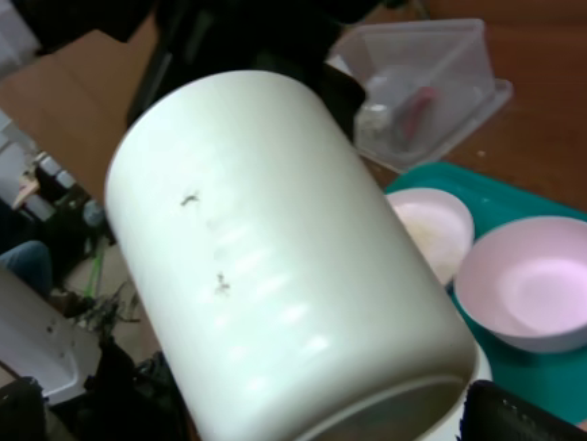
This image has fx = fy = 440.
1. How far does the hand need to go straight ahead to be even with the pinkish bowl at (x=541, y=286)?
0.262 meters.
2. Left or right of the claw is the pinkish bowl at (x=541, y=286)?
Right.
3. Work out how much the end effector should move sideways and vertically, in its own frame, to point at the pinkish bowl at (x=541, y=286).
Right 0.252 meters, down 0.124 meters.
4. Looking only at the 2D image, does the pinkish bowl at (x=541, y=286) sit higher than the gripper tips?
Yes.
